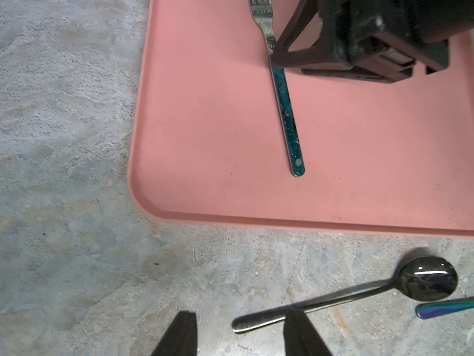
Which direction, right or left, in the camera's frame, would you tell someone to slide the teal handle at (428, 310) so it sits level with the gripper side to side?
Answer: Left
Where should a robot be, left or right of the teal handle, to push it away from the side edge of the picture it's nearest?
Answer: Right
